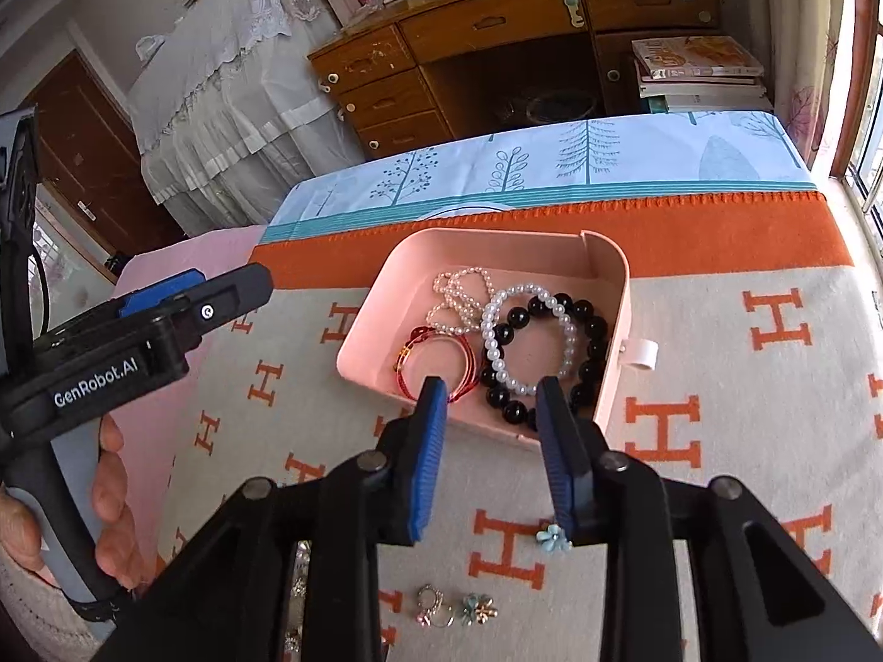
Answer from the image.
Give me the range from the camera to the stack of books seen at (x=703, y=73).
approximately 0.548 m
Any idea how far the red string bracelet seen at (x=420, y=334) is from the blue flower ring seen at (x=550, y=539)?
approximately 0.168 m
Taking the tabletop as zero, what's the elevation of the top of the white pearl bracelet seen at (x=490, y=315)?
approximately 0.023 m
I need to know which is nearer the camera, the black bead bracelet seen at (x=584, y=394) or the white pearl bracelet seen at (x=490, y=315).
the black bead bracelet
